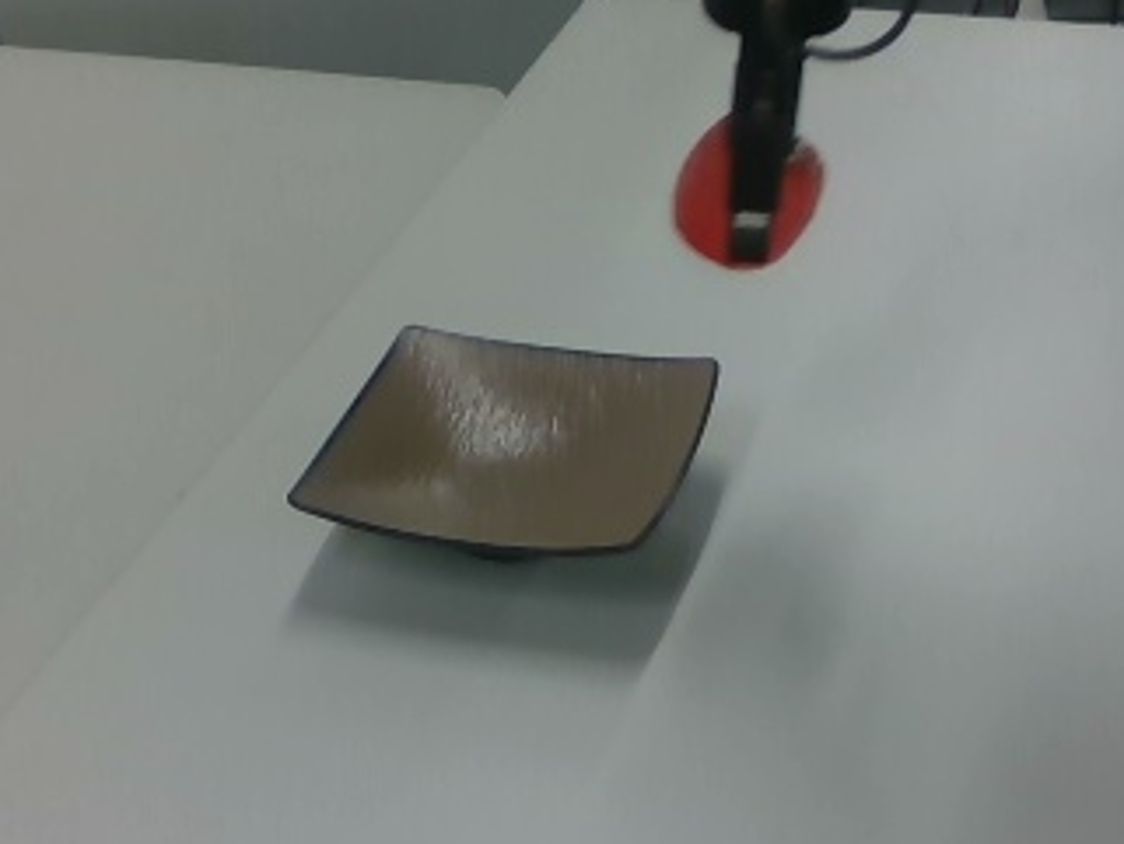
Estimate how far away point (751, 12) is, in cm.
103.8
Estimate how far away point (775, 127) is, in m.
1.039
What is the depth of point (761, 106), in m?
1.036
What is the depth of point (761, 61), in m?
1.051
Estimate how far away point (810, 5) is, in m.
1.033
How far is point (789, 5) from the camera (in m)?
1.032
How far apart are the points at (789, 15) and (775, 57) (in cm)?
2.2
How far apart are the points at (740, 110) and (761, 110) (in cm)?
1.0
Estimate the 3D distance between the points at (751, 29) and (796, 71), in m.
0.042
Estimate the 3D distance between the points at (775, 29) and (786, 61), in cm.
1.9
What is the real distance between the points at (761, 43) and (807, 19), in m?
0.025
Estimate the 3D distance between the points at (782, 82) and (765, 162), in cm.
4.1
